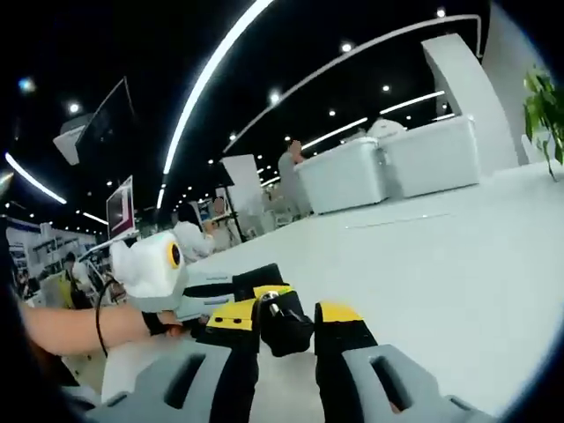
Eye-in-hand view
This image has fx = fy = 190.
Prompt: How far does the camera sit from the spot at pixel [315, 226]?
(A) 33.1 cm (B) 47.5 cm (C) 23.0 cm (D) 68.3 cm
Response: (D) 68.3 cm

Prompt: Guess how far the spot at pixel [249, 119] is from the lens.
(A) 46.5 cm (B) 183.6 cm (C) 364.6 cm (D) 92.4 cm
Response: (C) 364.6 cm

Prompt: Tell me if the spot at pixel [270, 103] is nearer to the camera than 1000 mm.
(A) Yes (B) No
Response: (B) No

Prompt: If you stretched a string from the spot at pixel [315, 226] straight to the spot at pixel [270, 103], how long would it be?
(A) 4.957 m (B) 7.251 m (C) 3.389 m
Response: (C) 3.389 m

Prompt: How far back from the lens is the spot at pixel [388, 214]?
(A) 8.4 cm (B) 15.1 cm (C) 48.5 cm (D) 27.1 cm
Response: (C) 48.5 cm

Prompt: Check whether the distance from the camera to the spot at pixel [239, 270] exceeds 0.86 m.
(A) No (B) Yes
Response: (A) No

